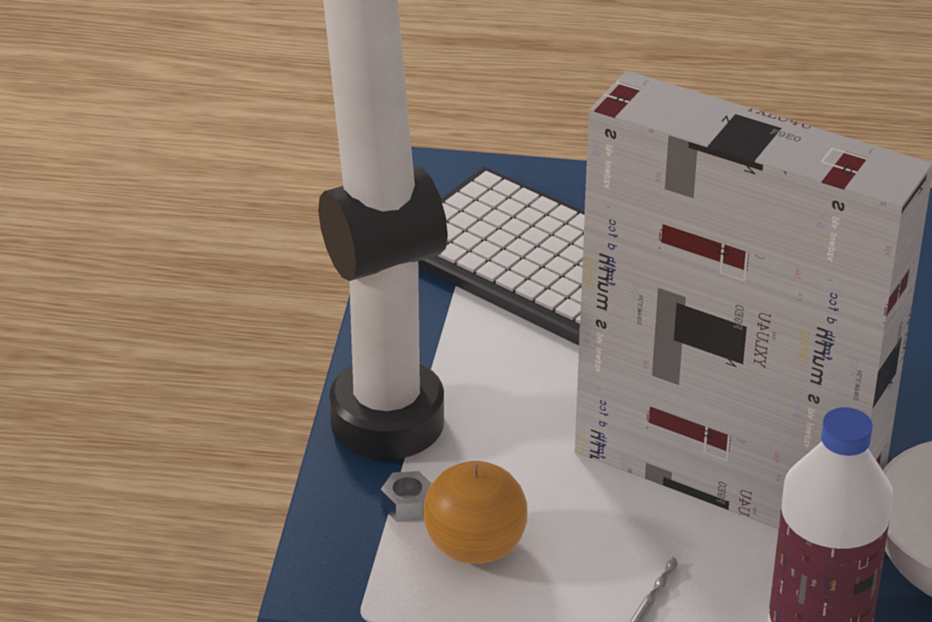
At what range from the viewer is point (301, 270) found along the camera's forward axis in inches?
112.63

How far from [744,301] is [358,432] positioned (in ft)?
1.000

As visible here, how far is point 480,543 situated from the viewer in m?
1.536

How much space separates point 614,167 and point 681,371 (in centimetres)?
15.7

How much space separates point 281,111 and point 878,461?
5.573 ft

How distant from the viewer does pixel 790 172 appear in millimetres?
1425

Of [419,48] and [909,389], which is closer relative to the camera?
[909,389]

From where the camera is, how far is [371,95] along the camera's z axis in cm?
149.6

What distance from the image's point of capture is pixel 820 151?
1.442 meters

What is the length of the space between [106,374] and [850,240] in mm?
1438

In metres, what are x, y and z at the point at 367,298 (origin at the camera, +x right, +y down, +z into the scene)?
(-0.067, -0.009, 1.583)

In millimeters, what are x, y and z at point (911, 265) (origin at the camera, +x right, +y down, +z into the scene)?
(281, -29, 1465)

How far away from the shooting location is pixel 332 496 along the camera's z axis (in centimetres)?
162.8

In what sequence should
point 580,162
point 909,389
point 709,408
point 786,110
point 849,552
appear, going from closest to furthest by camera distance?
1. point 849,552
2. point 709,408
3. point 909,389
4. point 580,162
5. point 786,110

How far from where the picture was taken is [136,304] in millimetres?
2808

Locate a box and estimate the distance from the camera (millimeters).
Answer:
(737, 290), 1499 millimeters

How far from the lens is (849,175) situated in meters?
1.421

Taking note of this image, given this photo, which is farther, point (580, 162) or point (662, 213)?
point (580, 162)
